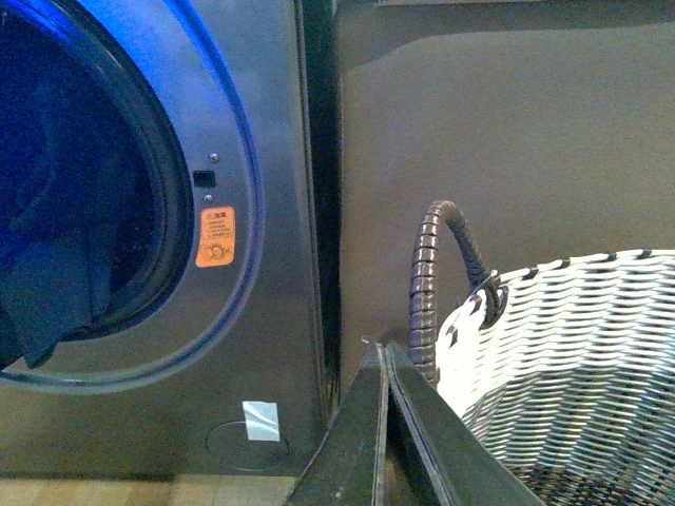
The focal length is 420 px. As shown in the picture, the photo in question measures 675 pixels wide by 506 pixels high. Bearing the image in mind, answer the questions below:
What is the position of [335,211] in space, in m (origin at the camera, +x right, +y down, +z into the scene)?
(-0.002, -0.046, 0.412)

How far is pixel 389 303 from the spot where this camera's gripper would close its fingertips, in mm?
351

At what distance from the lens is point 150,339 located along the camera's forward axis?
46.2 centimetres

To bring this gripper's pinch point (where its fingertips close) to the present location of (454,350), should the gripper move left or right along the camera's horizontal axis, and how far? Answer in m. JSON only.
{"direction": "right", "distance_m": 0.059}

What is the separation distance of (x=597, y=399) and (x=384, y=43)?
0.379 metres

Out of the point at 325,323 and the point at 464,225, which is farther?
the point at 325,323

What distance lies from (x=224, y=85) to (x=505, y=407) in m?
0.374

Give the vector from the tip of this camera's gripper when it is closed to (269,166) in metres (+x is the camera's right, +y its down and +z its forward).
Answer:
(-0.065, -0.099, 0.250)

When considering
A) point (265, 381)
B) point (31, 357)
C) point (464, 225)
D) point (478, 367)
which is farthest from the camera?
point (265, 381)

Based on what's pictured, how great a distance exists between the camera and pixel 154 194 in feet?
1.239

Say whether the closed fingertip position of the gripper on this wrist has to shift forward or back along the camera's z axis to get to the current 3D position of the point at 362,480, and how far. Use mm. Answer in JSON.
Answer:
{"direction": "back", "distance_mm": 40}

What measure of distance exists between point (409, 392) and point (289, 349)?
0.385 meters

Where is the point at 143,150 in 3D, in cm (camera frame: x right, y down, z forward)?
(-16.5, -9.2, 35.6)

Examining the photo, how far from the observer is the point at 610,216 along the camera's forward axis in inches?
14.74

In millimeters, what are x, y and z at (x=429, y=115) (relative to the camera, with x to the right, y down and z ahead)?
(74, -116, 339)

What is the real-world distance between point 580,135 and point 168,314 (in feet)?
1.384

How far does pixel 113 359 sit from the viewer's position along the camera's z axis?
1.576ft

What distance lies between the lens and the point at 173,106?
33.1 cm

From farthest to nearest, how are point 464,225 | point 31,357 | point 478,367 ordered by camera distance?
point 31,357
point 478,367
point 464,225

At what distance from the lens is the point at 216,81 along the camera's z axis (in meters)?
0.317

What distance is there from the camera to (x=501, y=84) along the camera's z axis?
0.323m

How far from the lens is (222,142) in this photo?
34.3 cm

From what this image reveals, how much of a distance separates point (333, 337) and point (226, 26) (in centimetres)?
33.3

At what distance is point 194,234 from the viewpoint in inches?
15.39

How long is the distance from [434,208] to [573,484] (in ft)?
1.402

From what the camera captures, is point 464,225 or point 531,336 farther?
point 531,336

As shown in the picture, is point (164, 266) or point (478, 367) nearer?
point (478, 367)
